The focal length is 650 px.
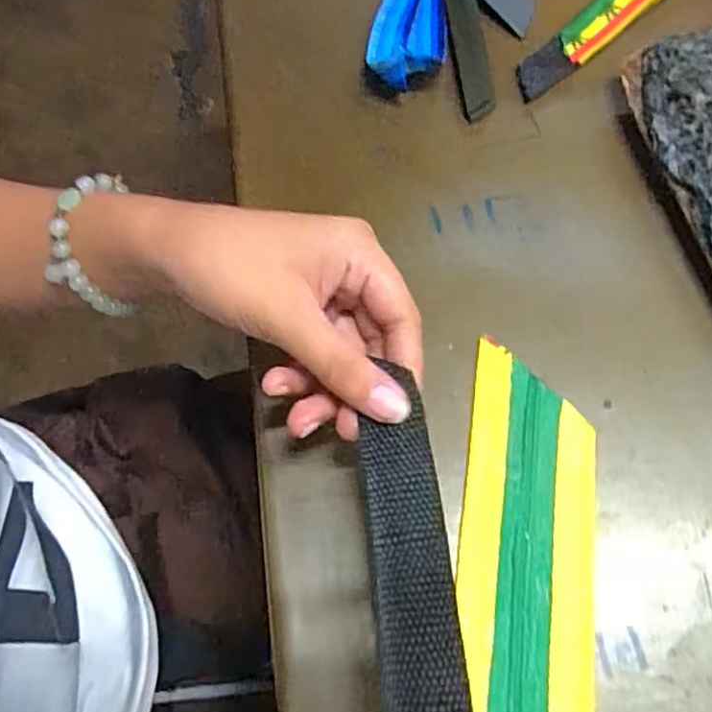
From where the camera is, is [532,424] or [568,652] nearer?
[568,652]

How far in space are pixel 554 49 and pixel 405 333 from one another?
0.25 m

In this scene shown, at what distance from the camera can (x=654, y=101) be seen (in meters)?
0.34

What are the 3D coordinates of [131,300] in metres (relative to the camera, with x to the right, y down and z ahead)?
(-0.106, -0.030, 0.308)

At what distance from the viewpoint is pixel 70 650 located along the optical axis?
0.32 meters

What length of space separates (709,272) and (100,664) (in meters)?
0.35

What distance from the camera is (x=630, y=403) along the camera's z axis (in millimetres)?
303

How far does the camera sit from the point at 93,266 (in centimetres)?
28.4

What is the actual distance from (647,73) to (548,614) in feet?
0.93

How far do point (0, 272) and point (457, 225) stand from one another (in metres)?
0.23

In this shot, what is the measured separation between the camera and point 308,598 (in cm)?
28.4

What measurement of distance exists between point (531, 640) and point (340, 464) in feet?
0.33

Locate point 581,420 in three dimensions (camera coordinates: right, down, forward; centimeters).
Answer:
(10.0, 2.5, 29.8)

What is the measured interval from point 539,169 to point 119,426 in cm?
31.4

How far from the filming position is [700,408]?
0.29 metres

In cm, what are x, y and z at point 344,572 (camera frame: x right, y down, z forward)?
(-0.5, 8.4, 28.3)

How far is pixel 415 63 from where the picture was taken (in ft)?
1.19

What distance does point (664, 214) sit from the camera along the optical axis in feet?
1.06

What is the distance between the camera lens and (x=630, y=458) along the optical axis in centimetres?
29.5
